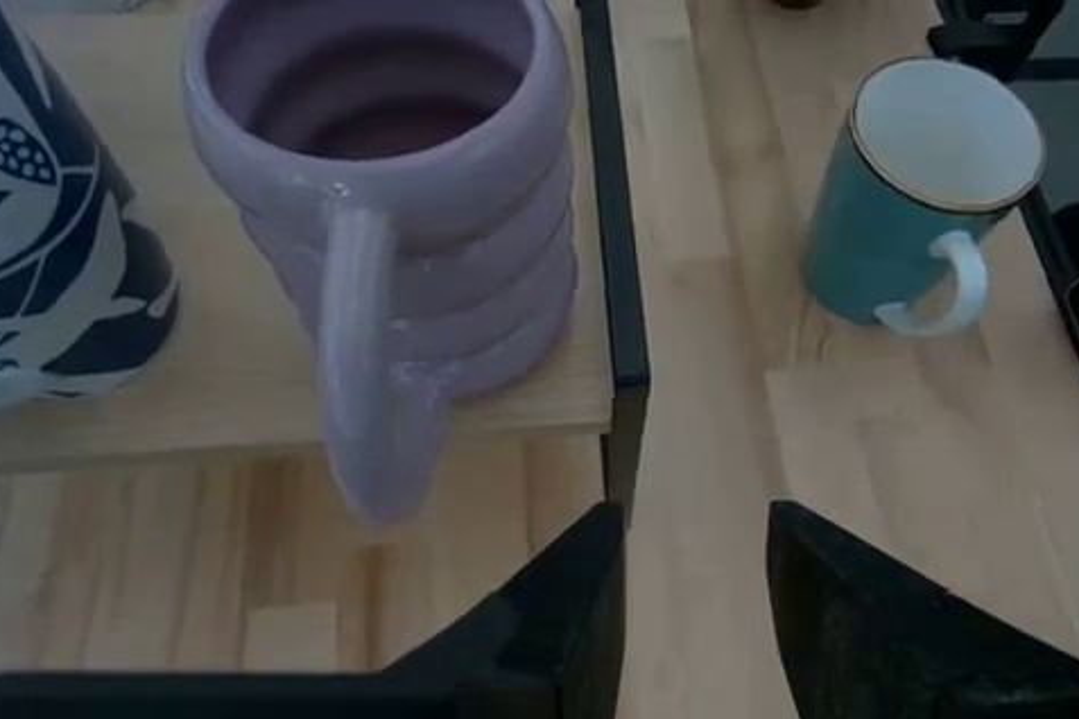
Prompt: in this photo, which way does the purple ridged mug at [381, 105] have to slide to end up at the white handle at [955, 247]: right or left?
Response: Right

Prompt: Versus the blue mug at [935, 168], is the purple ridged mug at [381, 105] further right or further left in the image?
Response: Left

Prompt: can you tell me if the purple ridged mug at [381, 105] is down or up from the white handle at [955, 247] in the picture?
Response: Up

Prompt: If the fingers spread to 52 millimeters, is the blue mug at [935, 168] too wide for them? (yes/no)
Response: Yes

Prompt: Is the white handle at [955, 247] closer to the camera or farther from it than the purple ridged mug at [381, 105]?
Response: Farther

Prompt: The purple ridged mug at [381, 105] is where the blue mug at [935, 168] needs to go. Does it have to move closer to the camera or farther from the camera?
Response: Closer

